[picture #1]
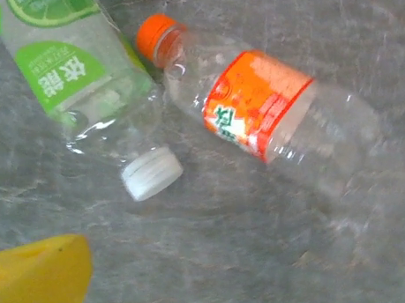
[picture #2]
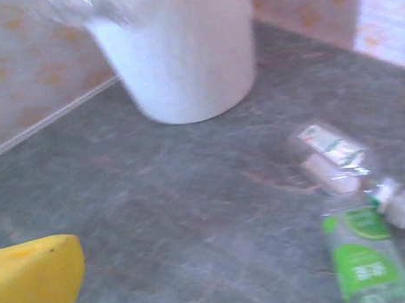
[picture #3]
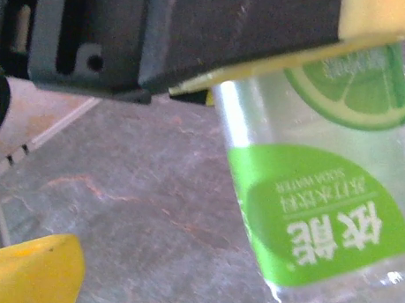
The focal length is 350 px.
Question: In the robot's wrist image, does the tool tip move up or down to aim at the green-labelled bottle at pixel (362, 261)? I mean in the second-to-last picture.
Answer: Camera frame says down.

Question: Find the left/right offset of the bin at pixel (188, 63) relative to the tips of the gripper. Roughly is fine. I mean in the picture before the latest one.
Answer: My estimate is 4 in left.

